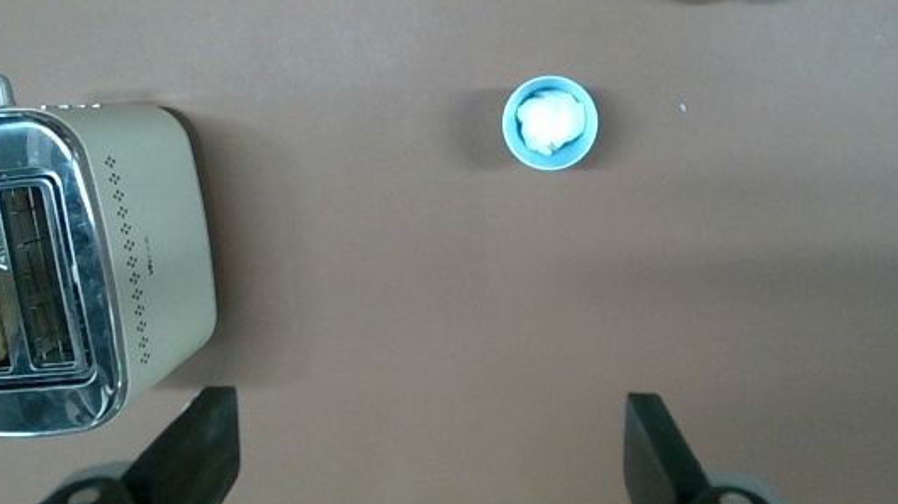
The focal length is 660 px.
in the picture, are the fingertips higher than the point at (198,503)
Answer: Yes.
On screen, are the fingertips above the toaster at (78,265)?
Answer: No.
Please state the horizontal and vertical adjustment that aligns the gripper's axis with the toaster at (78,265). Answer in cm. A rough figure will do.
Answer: Left: 28 centimeters and down: 3 centimeters.
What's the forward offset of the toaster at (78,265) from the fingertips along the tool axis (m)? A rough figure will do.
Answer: 0.32 meters.
